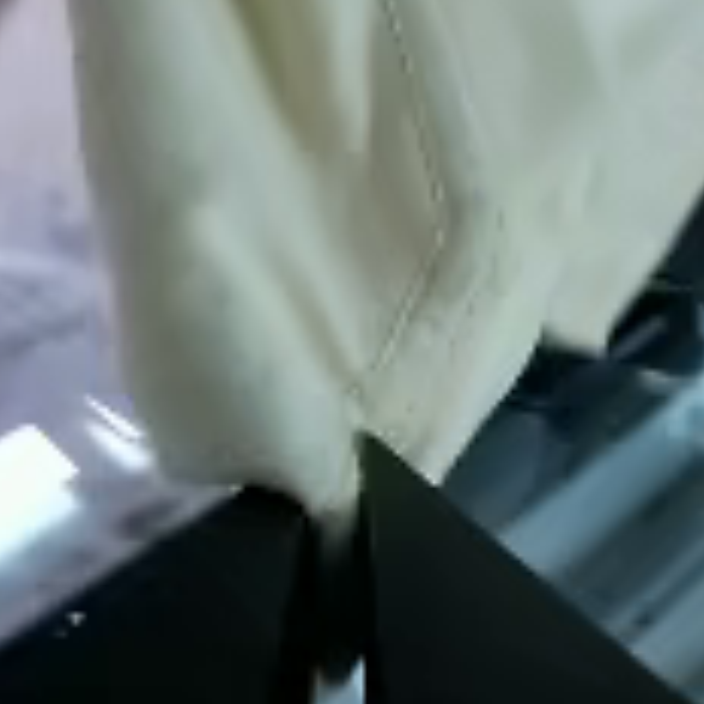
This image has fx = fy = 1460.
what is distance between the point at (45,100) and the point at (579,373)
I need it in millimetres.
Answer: Looks like 262 millimetres.
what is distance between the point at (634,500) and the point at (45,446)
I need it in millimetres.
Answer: Looks like 277 millimetres.
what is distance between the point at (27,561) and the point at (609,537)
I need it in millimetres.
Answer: Looks like 264 millimetres.
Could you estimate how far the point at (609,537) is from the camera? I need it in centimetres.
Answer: The camera is 53.8 centimetres from the point at (609,537).
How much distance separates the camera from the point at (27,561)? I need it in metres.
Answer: Close to 0.336 metres.
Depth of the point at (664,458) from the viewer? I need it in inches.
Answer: I'd estimate 21.4 inches.
